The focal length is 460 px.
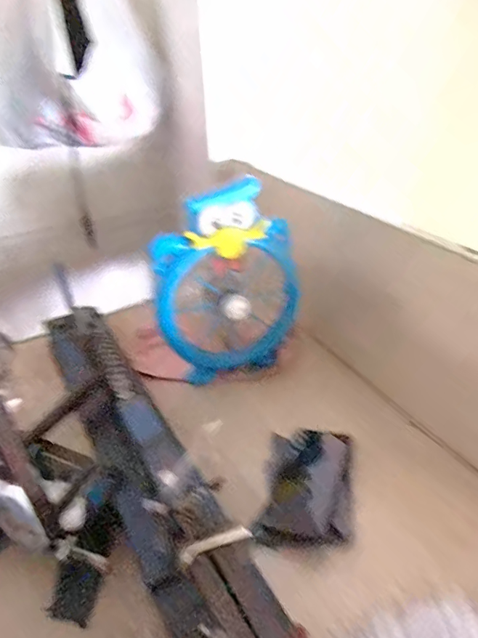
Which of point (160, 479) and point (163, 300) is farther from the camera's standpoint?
point (163, 300)

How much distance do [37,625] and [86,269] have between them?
102.7 cm

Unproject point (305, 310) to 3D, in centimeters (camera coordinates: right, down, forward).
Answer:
(10.7, -1.4, 73.7)

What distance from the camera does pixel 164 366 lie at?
0.80 meters

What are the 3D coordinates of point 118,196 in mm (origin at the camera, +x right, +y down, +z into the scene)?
(-332, -338, 1258)

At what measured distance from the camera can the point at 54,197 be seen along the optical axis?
111.3cm

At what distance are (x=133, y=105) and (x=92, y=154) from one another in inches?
6.95

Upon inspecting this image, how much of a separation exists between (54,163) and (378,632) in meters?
1.02

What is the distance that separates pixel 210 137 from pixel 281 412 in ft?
1.86

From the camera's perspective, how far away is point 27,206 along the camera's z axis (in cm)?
107.9

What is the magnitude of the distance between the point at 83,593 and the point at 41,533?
82mm

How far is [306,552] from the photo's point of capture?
519 millimetres

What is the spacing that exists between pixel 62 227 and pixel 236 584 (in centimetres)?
106.5

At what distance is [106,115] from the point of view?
0.85 meters

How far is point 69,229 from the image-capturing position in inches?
48.66

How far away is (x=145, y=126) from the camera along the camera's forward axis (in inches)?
38.01

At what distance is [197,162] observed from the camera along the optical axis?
4.233 feet

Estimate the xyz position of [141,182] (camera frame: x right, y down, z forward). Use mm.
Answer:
(-271, -378, 1265)

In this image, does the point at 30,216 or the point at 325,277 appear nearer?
the point at 325,277

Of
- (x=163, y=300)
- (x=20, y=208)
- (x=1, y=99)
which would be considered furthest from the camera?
(x=20, y=208)

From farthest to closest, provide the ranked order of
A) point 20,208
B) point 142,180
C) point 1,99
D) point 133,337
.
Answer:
1. point 142,180
2. point 20,208
3. point 1,99
4. point 133,337

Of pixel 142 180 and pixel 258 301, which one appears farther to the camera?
pixel 142 180

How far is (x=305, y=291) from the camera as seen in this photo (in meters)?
0.73
